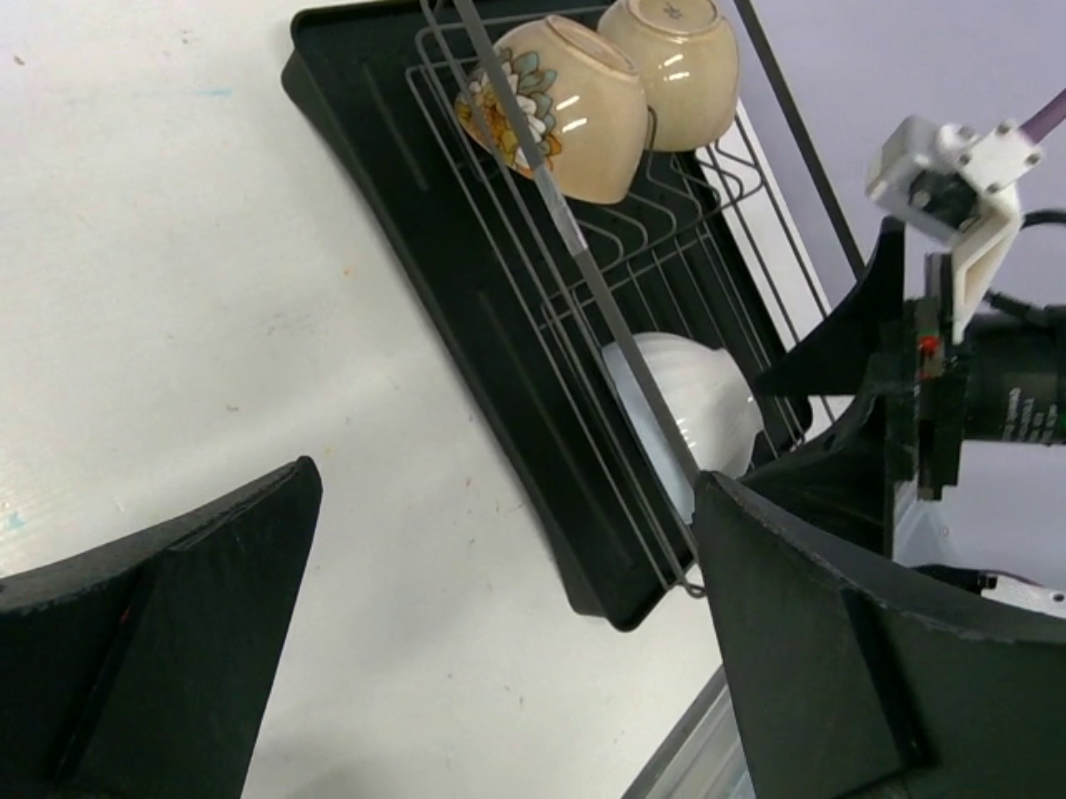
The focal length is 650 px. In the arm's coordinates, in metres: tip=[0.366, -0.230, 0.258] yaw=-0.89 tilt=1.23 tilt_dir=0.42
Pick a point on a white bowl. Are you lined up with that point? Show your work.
White bowl: pixel (705, 390)
Spot straight below the gripper: (255, 533)
Error right in the picture ≈ 0.187 m
Error up in the picture ≈ 0.077 m
Picture right, in the arm's axes = (cos(yaw), sin(yaw)) = (cos(-0.89), sin(-0.89)) = (0.629, -0.777)
Picture up, in the arm's axes = (-sin(yaw), cos(yaw)) = (0.777, 0.629)
Move = error right × picture right + error up × picture up = 0.187 × (0.629, -0.777) + 0.077 × (0.777, 0.629) = (0.177, -0.097) m
Goal = tip + move = (0.366, -0.230) + (0.177, -0.097) = (0.543, -0.327) m
Length of the move = √(0.177² + (-0.097)²) = 0.202 m
Lined up (within 0.02 m)? 0.202 ≥ 0.02, so no
